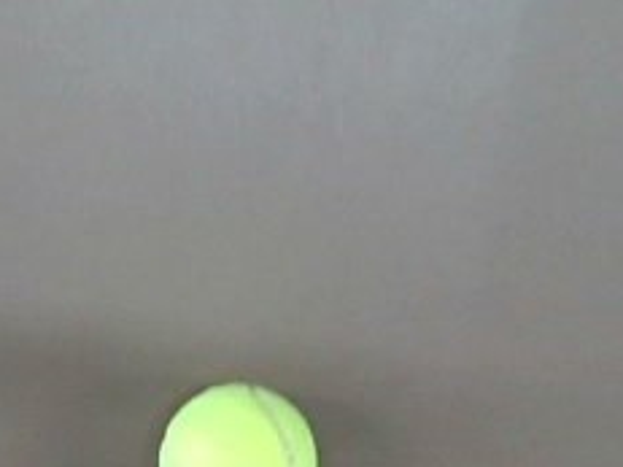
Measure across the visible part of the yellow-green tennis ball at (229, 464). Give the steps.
Physical size: about 6.5 cm
Opposite edges: (160, 464), (316, 464)
Apparent size = 316 - 160 = 156 px
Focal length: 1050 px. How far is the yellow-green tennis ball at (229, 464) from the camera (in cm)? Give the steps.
Distance = focal length * physical size / apparent size = 1050 * 6.5 / 156 = 43.8 cm
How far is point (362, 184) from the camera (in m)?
0.456
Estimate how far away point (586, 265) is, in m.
0.460
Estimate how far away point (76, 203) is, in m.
0.460
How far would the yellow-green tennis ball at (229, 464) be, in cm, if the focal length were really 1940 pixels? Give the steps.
Distance = focal length * physical size / apparent size = 1940 * 6.5 / 156 = 80.8 cm
